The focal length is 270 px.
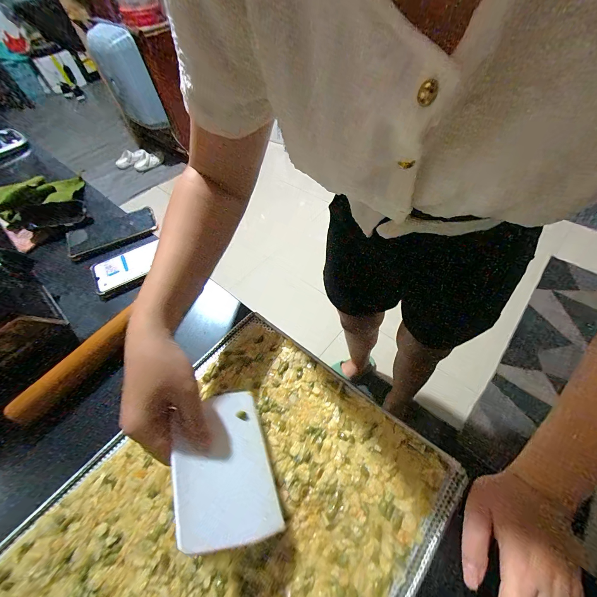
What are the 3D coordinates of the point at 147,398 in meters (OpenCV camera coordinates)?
(-0.128, 0.084, 0.232)

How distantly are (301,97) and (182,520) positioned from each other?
1.124 feet

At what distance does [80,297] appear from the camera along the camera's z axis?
43.7 centimetres

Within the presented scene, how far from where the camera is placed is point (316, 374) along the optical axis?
356 millimetres

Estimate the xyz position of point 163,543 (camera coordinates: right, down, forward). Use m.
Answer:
(-0.132, 0.241, 0.270)

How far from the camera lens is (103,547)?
27.1 centimetres

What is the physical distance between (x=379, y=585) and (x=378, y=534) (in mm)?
35

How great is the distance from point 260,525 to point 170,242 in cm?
28.8

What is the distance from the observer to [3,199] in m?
0.557

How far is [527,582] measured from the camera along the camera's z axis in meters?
0.216

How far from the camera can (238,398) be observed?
0.307 m

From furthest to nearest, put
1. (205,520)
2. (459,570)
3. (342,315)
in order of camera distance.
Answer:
(342,315) → (459,570) → (205,520)

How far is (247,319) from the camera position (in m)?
0.413

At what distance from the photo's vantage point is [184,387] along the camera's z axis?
0.252 m

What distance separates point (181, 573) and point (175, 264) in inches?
11.72

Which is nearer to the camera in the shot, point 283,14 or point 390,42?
point 390,42

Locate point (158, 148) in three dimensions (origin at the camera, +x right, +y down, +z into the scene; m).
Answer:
(-1.094, -1.176, 2.154)

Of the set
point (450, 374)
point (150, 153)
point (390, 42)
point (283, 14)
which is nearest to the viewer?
point (390, 42)

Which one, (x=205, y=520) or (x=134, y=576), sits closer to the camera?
(x=205, y=520)

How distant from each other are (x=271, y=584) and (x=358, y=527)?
92 mm

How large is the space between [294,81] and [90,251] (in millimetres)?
500

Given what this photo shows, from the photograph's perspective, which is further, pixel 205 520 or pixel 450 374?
pixel 450 374

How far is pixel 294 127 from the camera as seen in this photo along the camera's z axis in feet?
0.786
